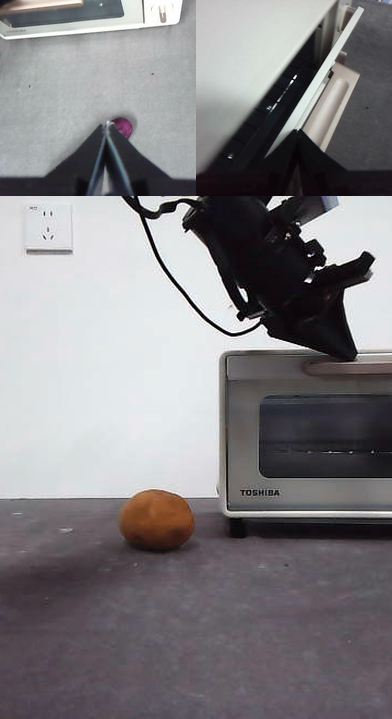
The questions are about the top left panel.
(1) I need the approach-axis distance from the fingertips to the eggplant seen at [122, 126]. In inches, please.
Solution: around 9.1 in
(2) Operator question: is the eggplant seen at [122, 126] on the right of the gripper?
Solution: yep
